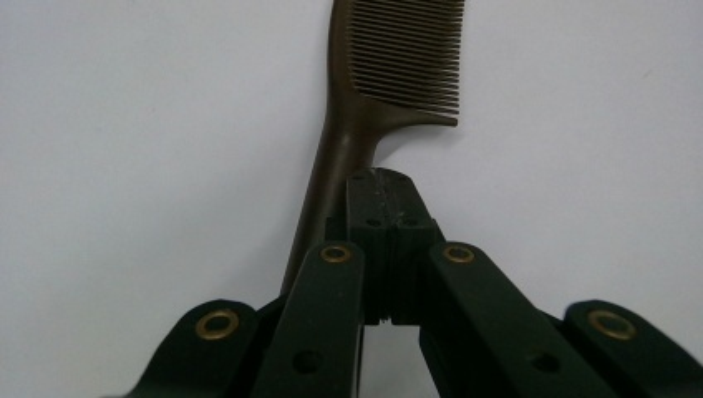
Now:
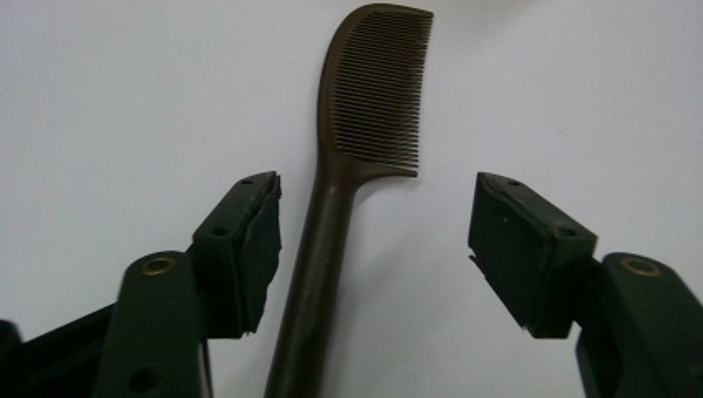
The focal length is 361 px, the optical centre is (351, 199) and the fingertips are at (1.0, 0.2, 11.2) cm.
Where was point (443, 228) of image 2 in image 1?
[490, 193]
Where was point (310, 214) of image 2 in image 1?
[320, 167]
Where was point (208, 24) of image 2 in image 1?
out of view
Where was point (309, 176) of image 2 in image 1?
[318, 119]
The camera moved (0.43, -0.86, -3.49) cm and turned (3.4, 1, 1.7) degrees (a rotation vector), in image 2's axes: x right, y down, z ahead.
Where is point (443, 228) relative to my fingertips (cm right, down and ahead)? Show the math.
Match in image 1: (490, 193)
Lens distortion: small
Without the rotation = (490, 193) rotated by (-3.4, -1, -1.7) degrees = (483, 210)
Shift in x = 483 - 443 = 40 px
Pixels from centre = 483 - 351 = 132 px
Depth = (focal length · move right - pixels from centre · move ahead) / shift = (361 · 0.43 - 132 · (-3.49)) / 40 = (155.23 - (-460.68)) / 40 = 615.91 / 40 = 15.4 cm
Right of the camera = (x - centre x) · depth / focal length = (443 - 351) · 15.4 / 361 = 3.9 cm
Down from the camera = (y - centre y) · depth / focal length = (228 - 199) · 15.4 / 361 = 1.2 cm
From the fingertips = (right, down, depth) - fingertips = (3.9, 1.2, 15.4) - (1.0, 0.2, 11.2) = (2.9, 1.0, 4.2) cm
Between the fingers? no
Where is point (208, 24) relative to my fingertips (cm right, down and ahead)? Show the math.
Match in image 1: out of view, so can't triangulate
Estimated depth ≈ 19.9 cm
Right of the camera = (x - centre x) · depth / focal length = (208 - 351) · 19.9 / 361 = -7.9 cm
Down from the camera = (y - centre y) · depth / focal length = (24 - 199) · 19.9 / 361 = -9.6 cm
From the fingertips = (right, down, depth) - fingertips = (-7.9, -9.6, 19.9) - (1.0, 0.2, 11.2) = (-8.9, -9.8, 8.7) cm
Between the fingers? no
